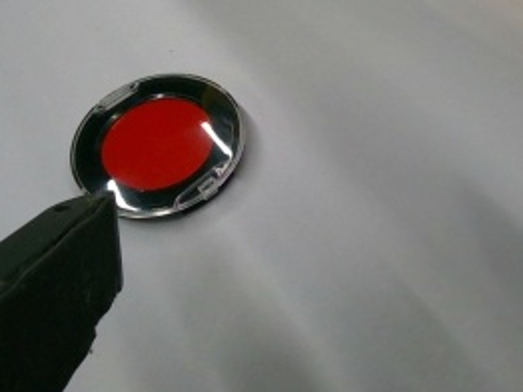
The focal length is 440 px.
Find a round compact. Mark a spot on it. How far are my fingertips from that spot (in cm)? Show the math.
Where the fingertips would meet: pixel (321, 197), depth: about 11.2 cm
Round compact: pixel (158, 141), depth: about 15.5 cm
Forward = object depth - fingertip depth = 15.5 - 11.2 = 4.3 cm
Right of the fingertips: about -5.4 cm
Down from the fingertips: about -1.7 cm
Straight-line distance = sqrt(forward^2 + right^2 + down^2) = sqrt(4.3^2 + (-5.4)^2 + (-1.7)^2) = 7.1 cm
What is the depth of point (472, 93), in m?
0.17
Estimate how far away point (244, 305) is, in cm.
12.9
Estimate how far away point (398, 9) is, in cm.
19.7
